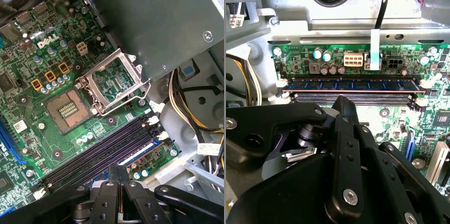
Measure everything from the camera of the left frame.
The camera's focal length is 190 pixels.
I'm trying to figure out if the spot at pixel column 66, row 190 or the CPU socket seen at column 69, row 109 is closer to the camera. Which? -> The spot at pixel column 66, row 190.
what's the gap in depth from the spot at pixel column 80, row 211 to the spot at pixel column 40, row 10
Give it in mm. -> Around 119mm.
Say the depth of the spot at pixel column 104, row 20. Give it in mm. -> Around 226mm.
